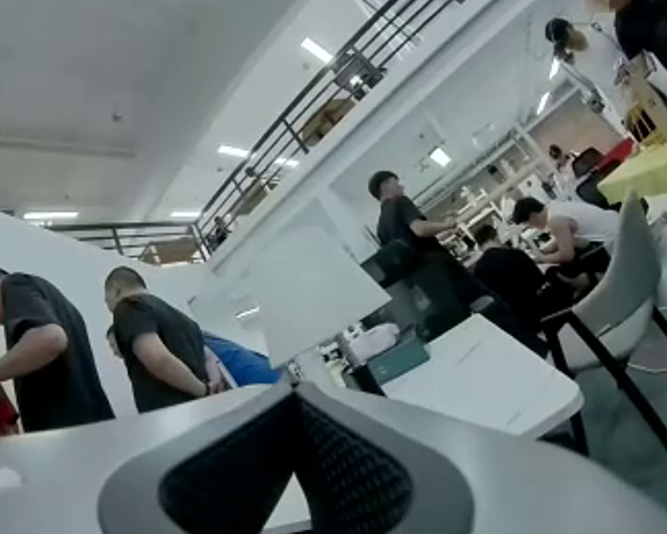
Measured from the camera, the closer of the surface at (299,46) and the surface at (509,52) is the surface at (509,52).
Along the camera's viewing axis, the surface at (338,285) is 0.47 metres out.
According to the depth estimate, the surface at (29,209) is 4.83 metres from the camera.
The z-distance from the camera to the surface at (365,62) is 3.30 metres.
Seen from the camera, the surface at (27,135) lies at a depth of 3.62 metres.
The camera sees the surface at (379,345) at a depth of 0.87 metres.
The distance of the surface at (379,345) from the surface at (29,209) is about 7.78 metres.
